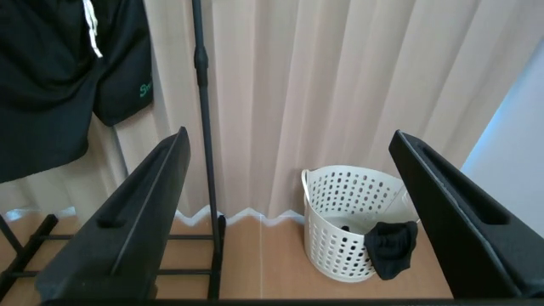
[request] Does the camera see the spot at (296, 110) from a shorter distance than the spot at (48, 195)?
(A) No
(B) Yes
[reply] (B) Yes
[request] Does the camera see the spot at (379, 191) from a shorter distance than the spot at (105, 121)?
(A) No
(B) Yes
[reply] (A) No
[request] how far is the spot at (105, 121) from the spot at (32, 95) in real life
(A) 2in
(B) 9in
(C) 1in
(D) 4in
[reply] (B) 9in
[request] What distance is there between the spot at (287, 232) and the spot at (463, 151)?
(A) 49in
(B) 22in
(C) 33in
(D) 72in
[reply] (C) 33in
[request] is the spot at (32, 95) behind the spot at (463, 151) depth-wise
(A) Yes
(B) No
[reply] (B) No
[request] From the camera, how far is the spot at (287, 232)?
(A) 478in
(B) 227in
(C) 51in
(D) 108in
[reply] (C) 51in
